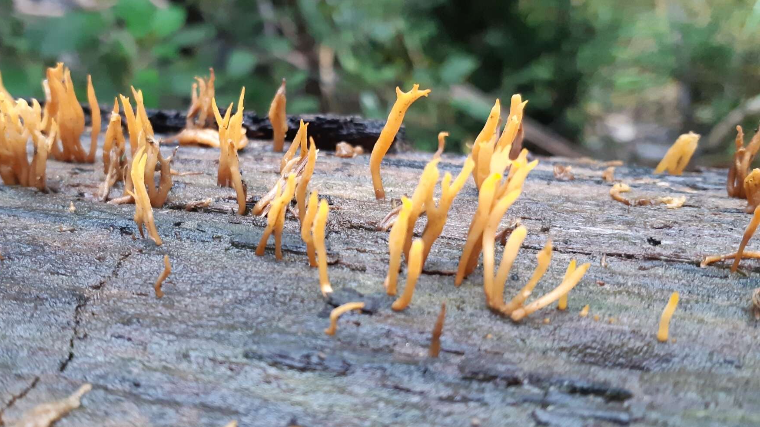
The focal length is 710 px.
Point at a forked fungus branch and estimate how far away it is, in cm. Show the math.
Position in the image: (391, 133)
Endpoints: (374, 195), (415, 83)
Span in pixels = sqrt((415 - 374)^2 + (195 - 83)^2) = 119 px
True span ≈ 1.3 cm
Depth = focal length * true span / span in pixels = 710 * 1.3 / 119 = 7.8 cm
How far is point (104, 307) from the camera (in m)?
0.068
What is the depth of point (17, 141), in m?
0.087
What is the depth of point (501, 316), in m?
0.066
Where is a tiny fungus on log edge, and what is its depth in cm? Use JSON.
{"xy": [320, 244], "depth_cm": 6.6}
